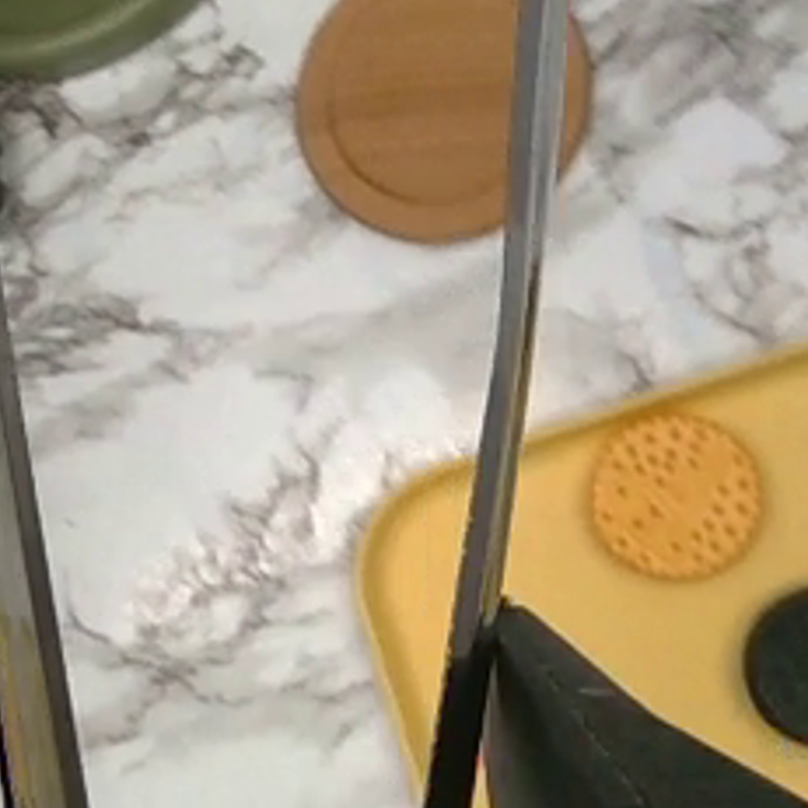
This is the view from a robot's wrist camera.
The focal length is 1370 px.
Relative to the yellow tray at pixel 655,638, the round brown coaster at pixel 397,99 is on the left in the image.
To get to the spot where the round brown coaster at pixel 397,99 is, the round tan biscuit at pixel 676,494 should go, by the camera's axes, 0.076 meters left, 0.120 meters up and 0.033 meters forward.
